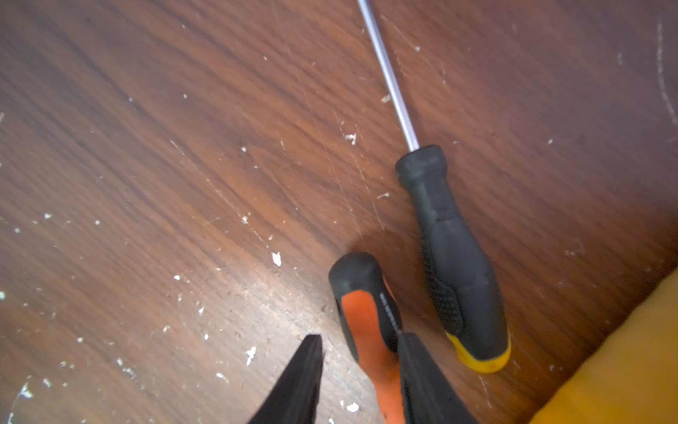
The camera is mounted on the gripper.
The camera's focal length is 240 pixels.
If the box drawn around the orange-handled screwdriver at [367, 320] is expanded until it covers the yellow butt at [487, 363] too, which vertical edge of the box stays where it was, the right or left one?
[A] right [B] left
[B] left
In a left-right flipped copy of this picture, which side would the yellow butt at [487, 363] be on relative to the orange-handled screwdriver at [367, 320], right or left?
[A] right [B] left
[B] left
